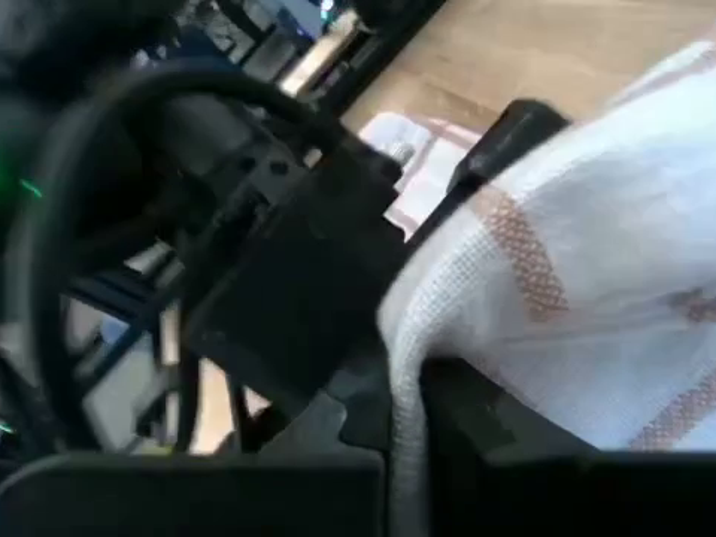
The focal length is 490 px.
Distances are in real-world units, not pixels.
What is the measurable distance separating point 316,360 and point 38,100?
106 millimetres

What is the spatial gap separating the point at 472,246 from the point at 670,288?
5.6cm

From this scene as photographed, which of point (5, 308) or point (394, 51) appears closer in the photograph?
point (5, 308)

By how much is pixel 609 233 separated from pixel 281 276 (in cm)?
7.0

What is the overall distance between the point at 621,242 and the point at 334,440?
2.95 inches

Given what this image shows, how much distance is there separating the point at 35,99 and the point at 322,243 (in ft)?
0.310

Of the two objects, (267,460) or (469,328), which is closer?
(267,460)

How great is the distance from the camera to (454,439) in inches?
2.62

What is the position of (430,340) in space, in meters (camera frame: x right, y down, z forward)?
(0.012, 0.012, 0.082)

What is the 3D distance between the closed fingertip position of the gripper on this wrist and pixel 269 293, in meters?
0.033

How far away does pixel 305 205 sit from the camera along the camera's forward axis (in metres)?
0.107

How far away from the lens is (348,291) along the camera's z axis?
0.113m

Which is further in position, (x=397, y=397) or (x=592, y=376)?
(x=592, y=376)

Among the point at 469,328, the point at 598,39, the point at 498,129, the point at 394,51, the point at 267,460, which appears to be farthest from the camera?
the point at 394,51

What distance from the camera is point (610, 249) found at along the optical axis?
9.9 cm

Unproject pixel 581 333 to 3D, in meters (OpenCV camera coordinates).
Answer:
(0.050, 0.015, 0.109)

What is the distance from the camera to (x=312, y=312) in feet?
0.366

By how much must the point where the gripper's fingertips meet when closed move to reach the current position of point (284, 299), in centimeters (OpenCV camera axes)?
(-2.7, -1.2, 0.1)

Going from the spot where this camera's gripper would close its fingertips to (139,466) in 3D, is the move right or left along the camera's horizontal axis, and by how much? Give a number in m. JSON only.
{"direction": "left", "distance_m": 0.026}

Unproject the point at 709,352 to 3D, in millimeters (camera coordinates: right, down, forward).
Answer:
(93, 22, 127)

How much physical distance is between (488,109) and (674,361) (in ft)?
0.713

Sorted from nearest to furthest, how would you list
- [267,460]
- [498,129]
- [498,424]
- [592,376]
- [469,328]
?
[267,460]
[498,424]
[469,328]
[592,376]
[498,129]

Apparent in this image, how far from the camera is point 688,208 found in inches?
4.00

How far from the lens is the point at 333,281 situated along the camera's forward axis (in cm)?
11.2

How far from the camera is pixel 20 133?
0.120 metres

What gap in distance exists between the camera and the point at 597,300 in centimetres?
10.4

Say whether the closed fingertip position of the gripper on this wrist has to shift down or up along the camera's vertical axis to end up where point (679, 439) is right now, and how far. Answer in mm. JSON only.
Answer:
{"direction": "down", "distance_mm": 28}
